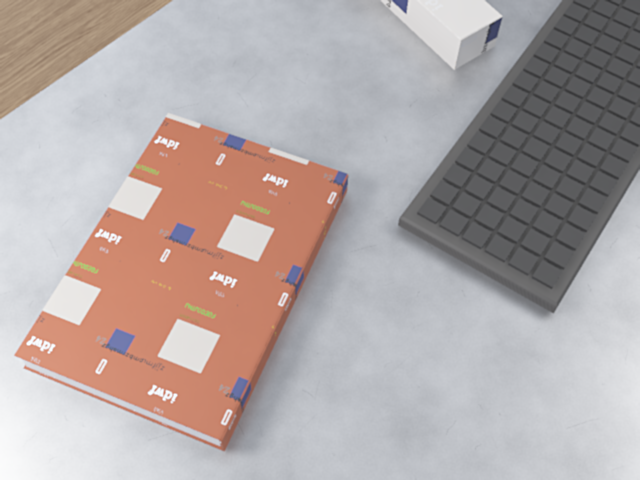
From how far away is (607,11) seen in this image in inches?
29.23

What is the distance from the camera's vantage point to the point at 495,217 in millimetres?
633

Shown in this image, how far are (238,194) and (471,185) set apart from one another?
0.175m

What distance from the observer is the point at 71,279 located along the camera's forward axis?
0.595m

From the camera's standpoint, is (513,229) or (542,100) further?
(542,100)

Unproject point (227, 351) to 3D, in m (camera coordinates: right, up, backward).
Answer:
(-0.061, -0.074, -0.569)

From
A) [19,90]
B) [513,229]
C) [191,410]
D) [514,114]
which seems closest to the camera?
[191,410]

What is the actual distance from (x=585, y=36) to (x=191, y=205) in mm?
365

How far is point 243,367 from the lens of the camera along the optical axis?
563 mm

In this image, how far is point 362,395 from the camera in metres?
0.579

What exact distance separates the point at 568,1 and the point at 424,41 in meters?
0.133

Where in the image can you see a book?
(187,280)

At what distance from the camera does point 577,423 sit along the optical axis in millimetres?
571

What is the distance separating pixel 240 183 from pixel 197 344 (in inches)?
5.20

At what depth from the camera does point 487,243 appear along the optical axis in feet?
2.050

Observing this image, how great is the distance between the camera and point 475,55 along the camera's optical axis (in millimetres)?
732

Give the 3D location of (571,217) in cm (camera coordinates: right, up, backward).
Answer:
(18.6, 1.7, -63.4)

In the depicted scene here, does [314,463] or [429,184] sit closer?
[314,463]
